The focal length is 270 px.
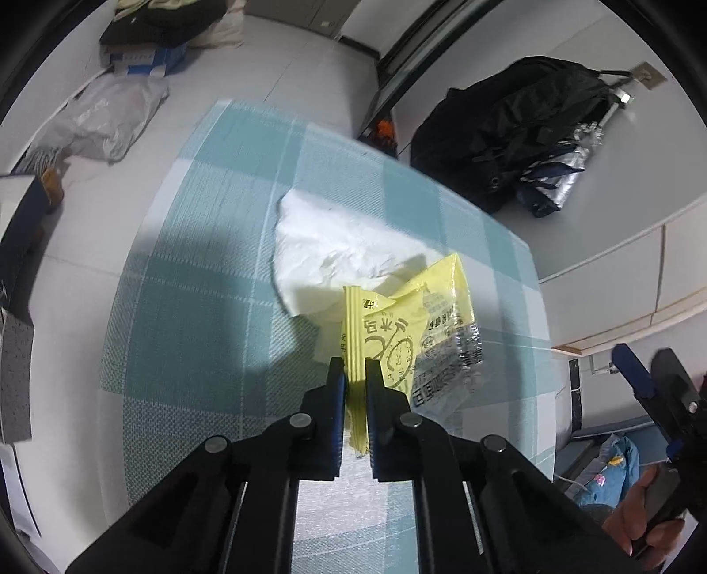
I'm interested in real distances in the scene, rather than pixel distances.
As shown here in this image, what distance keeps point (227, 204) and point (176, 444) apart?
13.4cm

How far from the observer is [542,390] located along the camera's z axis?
263mm

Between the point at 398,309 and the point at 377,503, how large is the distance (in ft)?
0.40

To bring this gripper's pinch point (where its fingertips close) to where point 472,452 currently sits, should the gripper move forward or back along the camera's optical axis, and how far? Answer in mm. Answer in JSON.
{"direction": "back", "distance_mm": 64}

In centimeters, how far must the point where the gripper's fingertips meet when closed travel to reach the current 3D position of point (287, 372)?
3.3

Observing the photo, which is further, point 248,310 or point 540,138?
point 540,138

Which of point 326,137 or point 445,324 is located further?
point 326,137

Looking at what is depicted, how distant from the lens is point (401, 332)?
14.1 centimetres

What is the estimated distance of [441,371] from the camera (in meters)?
0.16

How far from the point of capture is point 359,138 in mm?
919

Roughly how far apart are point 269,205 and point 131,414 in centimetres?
14.2

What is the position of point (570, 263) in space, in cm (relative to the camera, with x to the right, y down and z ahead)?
(36.0, -6.3, 34.1)

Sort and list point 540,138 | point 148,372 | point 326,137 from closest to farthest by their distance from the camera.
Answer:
point 148,372
point 326,137
point 540,138

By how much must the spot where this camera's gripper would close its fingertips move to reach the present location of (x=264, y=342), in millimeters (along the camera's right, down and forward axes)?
(-45, -13, 2)

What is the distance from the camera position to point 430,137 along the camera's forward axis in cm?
48.3

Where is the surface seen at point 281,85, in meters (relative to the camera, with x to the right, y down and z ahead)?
(-0.306, -0.922, 0.865)

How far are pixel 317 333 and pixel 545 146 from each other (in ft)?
1.51

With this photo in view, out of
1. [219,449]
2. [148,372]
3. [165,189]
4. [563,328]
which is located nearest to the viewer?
[219,449]

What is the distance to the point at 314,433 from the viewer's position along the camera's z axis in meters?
0.07

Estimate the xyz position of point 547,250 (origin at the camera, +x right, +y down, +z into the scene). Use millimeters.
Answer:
(341, -89, 382)

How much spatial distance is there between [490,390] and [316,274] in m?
0.18

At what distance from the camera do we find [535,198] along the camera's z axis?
35.8cm

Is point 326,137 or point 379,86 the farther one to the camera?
point 379,86

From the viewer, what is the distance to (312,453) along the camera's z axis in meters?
0.07

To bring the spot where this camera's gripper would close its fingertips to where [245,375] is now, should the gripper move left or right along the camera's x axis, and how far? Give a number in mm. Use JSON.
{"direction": "left", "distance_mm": 52}

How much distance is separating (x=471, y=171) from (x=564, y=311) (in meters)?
0.46

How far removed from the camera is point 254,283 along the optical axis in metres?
0.14
